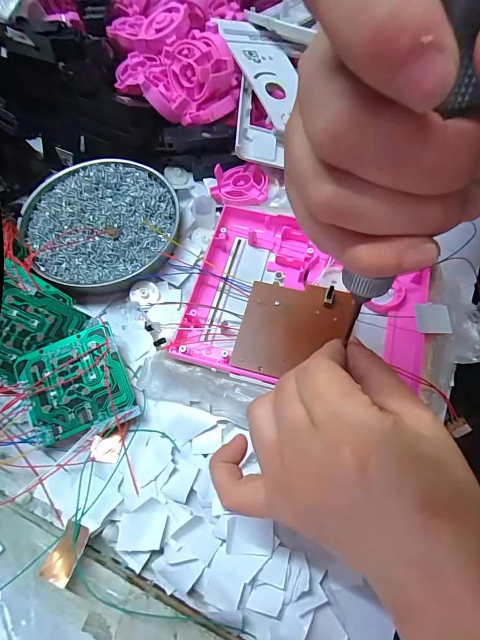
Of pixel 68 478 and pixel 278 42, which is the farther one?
pixel 278 42

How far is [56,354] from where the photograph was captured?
0.26 m

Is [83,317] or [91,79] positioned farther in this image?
[91,79]

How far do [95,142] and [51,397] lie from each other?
0.24 metres

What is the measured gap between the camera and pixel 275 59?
358mm

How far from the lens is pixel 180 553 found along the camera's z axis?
22.4 cm

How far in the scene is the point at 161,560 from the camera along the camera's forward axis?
224 mm

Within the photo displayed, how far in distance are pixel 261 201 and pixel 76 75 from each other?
203 millimetres

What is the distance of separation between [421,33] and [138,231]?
0.28 m

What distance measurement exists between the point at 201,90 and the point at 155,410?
29.0 cm

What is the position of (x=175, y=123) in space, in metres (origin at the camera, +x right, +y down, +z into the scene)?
(-0.061, -0.185, 0.340)

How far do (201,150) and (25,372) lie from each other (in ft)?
0.81

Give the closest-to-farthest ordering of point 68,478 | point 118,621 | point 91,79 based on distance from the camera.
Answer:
point 118,621 → point 68,478 → point 91,79

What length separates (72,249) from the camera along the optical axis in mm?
315

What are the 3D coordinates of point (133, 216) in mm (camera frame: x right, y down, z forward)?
(-97, -94, 331)

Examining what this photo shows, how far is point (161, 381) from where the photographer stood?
0.25 metres

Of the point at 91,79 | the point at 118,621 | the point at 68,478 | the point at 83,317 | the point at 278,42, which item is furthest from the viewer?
the point at 278,42

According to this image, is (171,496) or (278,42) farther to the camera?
(278,42)

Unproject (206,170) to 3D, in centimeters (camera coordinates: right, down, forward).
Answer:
(-3.3, -14.6, 35.5)

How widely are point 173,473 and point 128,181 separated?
10.15 inches

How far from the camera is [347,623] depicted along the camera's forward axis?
0.701 feet

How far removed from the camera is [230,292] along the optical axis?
273 millimetres

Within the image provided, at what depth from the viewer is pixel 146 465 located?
248mm
